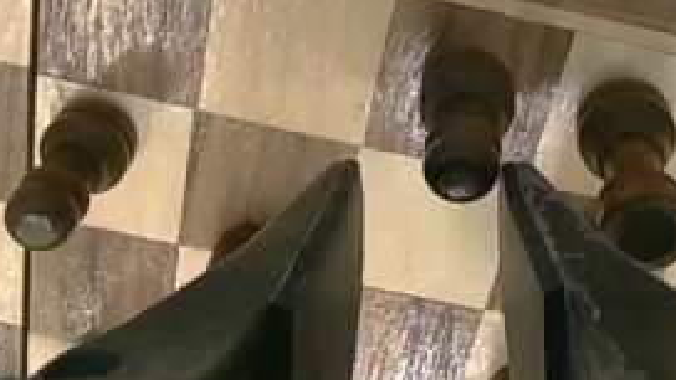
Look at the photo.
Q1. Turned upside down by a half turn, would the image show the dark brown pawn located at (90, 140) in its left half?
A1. No

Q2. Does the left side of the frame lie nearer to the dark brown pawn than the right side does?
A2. Yes

